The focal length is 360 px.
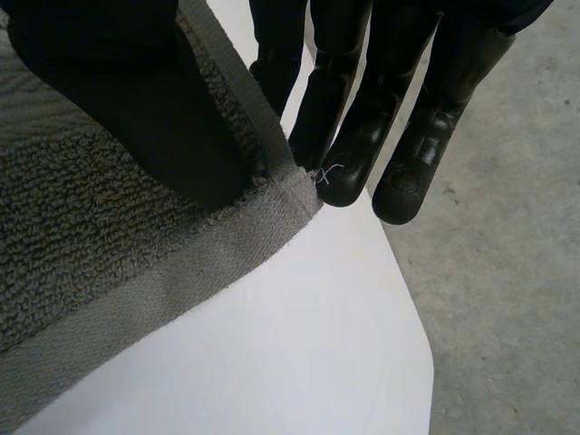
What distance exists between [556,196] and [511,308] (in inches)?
6.56

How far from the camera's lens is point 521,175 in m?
0.46

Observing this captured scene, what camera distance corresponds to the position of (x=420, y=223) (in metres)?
0.53

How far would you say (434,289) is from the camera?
1.769 ft

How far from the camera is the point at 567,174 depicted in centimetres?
43.7

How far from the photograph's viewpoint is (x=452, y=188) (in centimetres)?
49.6

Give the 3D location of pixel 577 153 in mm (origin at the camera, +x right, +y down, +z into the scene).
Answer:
(352, -74, 428)

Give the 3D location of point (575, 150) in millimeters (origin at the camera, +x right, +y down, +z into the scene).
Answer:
(349, -77, 429)

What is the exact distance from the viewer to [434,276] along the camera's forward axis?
21.06 inches

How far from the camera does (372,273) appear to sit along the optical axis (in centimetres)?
46.6

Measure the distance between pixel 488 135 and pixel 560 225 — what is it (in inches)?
5.77

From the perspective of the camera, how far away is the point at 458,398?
565mm

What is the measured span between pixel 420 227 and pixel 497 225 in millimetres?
98

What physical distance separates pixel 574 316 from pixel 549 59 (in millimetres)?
331

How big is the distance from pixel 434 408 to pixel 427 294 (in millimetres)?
207

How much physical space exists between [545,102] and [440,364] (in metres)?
0.40

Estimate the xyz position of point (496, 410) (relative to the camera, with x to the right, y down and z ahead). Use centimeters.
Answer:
(32.1, 30.0, 54.2)

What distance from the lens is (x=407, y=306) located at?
0.53 meters
